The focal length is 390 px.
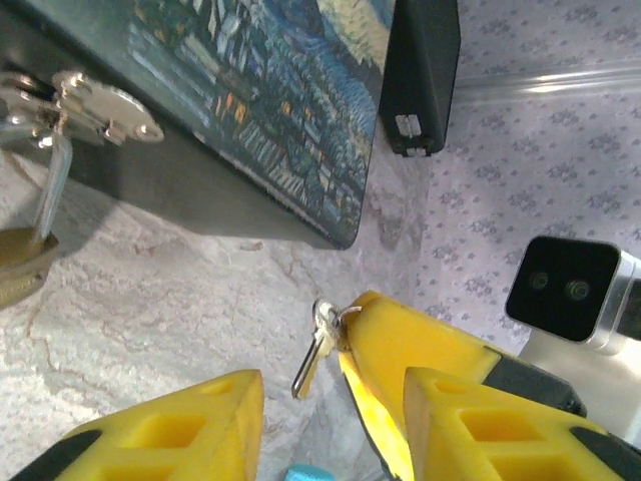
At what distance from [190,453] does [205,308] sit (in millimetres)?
172

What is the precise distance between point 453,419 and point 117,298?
0.152m

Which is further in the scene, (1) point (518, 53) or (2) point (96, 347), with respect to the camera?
(1) point (518, 53)

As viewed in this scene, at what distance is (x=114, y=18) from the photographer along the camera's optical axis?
0.070 metres

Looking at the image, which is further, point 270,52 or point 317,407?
point 317,407

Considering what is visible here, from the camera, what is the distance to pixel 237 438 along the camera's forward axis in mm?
68

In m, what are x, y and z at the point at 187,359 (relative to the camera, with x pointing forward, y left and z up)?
(0.213, 0.071, -0.064)

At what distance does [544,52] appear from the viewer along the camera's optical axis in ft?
2.275

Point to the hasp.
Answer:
[100, 110]

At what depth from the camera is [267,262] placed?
0.905 ft

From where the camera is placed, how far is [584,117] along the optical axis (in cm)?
70.9

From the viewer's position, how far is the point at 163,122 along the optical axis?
0.276 feet

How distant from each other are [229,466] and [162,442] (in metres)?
0.016

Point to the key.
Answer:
(318, 346)

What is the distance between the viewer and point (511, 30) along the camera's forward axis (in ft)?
2.186

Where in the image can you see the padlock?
[18,263]

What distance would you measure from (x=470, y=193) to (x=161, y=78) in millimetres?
735

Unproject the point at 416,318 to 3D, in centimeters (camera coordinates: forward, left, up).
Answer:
(10.2, -2.5, -2.0)

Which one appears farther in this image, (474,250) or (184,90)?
(474,250)

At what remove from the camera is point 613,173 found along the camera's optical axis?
0.659 metres
